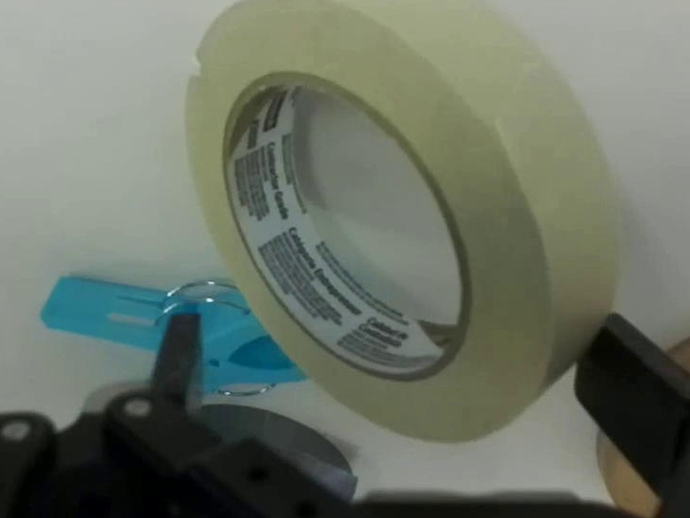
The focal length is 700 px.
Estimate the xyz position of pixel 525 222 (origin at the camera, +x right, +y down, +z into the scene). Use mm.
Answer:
(32, -7, 133)

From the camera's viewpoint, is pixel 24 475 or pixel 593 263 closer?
pixel 24 475

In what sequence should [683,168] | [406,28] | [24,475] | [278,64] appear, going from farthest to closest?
[683,168], [278,64], [406,28], [24,475]

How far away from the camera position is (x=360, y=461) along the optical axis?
33.9 centimetres

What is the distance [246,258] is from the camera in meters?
0.214

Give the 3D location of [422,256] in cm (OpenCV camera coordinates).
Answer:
(2.7, -0.1, 25.1)

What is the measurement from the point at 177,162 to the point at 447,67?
0.128 meters

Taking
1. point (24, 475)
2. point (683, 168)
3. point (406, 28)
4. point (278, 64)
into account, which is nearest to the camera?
point (24, 475)

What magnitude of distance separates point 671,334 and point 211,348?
0.540 ft

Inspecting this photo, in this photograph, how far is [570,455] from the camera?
319 millimetres

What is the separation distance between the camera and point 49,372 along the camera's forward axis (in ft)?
1.049

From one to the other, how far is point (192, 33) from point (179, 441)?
0.137 m

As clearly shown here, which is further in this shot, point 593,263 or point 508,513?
point 593,263

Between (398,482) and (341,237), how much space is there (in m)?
0.156

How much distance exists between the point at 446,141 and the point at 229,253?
105mm

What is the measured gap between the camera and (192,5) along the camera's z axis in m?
0.195

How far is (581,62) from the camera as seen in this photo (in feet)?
0.657

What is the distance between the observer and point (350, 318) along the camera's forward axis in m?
0.227

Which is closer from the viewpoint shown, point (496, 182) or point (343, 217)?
point (496, 182)

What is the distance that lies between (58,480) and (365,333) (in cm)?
12.8

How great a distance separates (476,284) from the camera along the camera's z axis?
0.147 metres

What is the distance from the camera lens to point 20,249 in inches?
10.42

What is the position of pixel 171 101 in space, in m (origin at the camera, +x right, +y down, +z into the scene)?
(-0.055, -0.050, 0.216)
